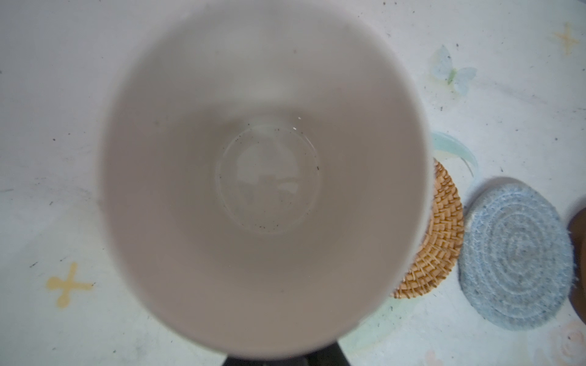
**Question:** Depth reading at the spot at (x=493, y=101), in inches? Leave out the unit.
**Answer:** 7.3

**Question:** Depth reading at the spot at (x=522, y=313), in inches? Leave out the unit.
**Answer:** 6.3

**Question:** Depth reading at the spot at (x=90, y=45), in inches? Leave out the unit.
**Answer:** 5.5

**Question:** Depth reading at the spot at (x=475, y=128), in inches? Leave out the unit.
**Answer:** 7.1

**Question:** Depth reading at the spot at (x=78, y=291), in inches? Leave out the unit.
**Answer:** 4.9

